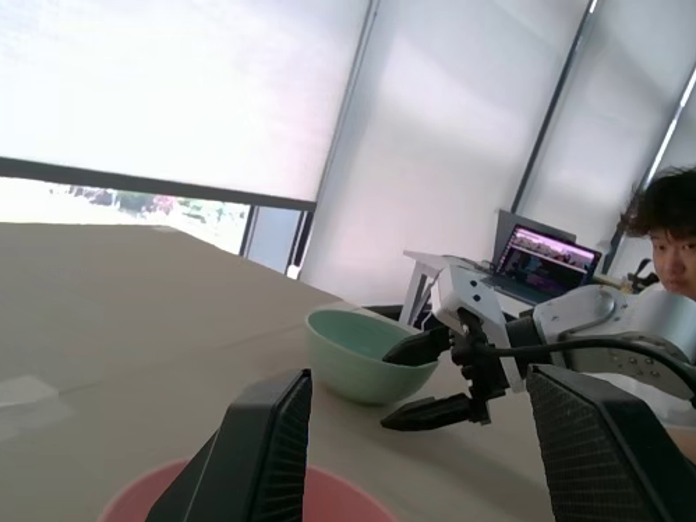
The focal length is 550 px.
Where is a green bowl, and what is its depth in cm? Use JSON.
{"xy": [385, 380], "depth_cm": 48.6}
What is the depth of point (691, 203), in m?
0.87
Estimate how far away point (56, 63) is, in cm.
83.2
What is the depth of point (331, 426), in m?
0.45
